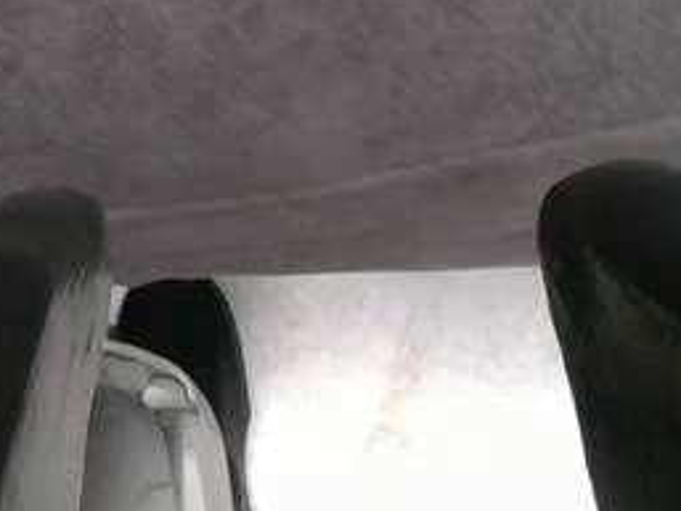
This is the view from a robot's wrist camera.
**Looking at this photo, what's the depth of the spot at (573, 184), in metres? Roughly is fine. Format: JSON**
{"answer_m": 0.10}

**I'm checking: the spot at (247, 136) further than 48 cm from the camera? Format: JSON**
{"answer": false}

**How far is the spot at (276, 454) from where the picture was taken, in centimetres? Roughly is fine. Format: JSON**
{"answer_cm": 67}

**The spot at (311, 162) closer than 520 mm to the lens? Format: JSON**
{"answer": true}

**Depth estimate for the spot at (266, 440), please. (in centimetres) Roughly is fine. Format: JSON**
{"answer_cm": 67}

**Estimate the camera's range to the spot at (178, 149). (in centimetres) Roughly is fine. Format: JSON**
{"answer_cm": 24}

